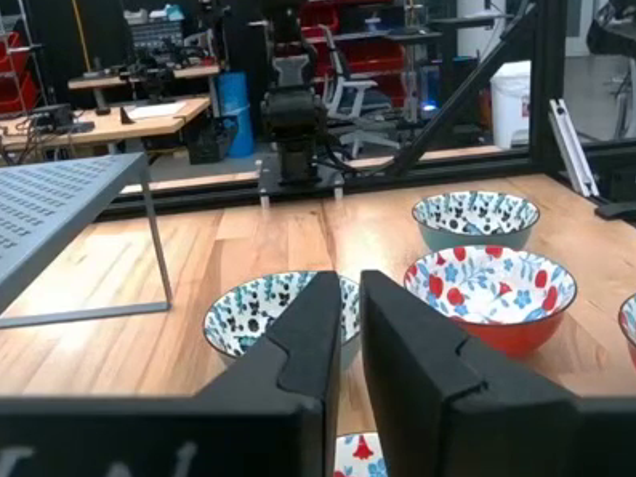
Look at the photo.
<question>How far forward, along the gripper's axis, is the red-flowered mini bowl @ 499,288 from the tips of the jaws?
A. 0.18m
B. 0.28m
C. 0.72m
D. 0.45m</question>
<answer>B</answer>
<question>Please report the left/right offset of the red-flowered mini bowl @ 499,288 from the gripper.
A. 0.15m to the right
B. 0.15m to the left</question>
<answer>A</answer>
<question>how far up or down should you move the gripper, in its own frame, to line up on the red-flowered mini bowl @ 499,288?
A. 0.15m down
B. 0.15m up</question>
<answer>A</answer>
